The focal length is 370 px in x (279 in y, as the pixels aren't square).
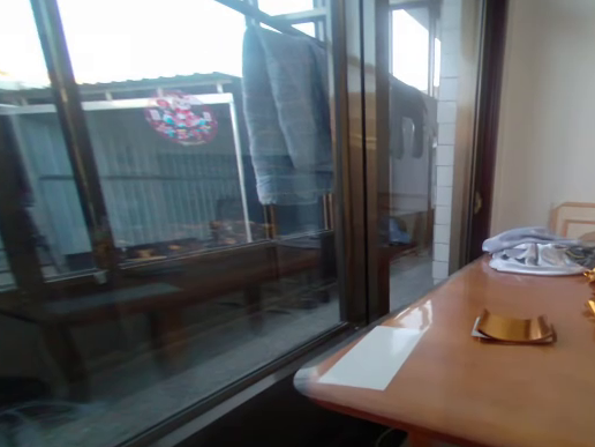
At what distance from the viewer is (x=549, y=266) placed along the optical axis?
0.984 m

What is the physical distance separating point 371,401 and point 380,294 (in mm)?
651

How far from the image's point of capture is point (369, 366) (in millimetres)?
952

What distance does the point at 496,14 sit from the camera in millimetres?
1423

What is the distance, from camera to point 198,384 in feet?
6.552

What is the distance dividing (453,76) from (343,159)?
1.043 m

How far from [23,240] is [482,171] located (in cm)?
192.1

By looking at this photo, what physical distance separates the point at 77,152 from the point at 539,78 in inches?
82.75

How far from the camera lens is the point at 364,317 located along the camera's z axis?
45.47 inches

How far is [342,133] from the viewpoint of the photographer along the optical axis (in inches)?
40.02

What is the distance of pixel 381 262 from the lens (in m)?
1.085

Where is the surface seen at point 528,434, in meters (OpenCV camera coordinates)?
(0.250, 0.331, 0.350)

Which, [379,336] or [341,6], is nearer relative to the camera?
[341,6]

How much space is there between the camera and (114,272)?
2.204 meters

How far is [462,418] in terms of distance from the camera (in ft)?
1.339

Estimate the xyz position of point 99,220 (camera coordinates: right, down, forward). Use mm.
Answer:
(-804, -3, 2228)

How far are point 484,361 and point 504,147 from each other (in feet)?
5.088

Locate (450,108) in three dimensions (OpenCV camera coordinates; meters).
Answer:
(0.680, -0.729, 1.658)

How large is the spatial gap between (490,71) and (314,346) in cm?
160.2
